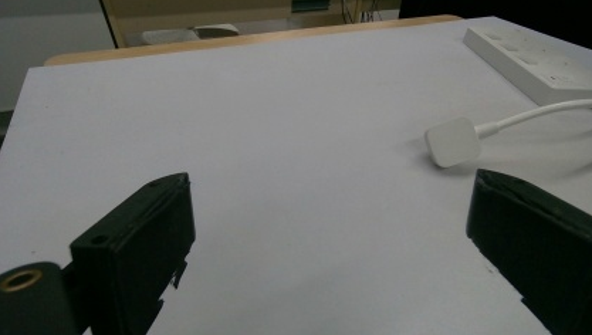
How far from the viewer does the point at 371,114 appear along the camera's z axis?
0.322 metres

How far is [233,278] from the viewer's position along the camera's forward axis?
0.178 metres

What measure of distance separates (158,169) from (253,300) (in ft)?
0.443

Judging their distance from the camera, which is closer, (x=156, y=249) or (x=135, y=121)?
(x=156, y=249)

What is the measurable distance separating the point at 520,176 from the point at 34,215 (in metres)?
0.368

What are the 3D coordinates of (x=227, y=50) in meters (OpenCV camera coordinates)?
(-0.096, -0.165, 0.432)

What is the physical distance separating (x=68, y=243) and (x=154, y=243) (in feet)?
0.539

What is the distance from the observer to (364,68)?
407mm

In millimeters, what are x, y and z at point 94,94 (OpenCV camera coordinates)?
(-215, -78, 327)

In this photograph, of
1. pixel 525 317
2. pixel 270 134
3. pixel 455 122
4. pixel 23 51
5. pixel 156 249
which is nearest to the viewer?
pixel 156 249

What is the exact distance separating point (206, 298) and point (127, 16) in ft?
4.676

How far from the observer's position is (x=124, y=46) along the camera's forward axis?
1274 mm

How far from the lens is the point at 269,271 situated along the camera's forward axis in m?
0.183

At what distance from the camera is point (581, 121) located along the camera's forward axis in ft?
1.079

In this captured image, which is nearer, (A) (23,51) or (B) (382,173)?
(B) (382,173)

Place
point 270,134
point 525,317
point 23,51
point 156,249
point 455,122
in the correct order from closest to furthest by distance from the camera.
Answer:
point 156,249 → point 525,317 → point 455,122 → point 270,134 → point 23,51

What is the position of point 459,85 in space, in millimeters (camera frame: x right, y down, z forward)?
(205, -102, 383)

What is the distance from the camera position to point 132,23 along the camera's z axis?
1.267m

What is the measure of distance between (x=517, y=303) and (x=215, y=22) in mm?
1528

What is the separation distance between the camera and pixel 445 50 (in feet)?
1.560

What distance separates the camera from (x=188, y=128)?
0.289 m

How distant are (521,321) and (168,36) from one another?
1593 millimetres

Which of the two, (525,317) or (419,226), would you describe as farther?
(419,226)
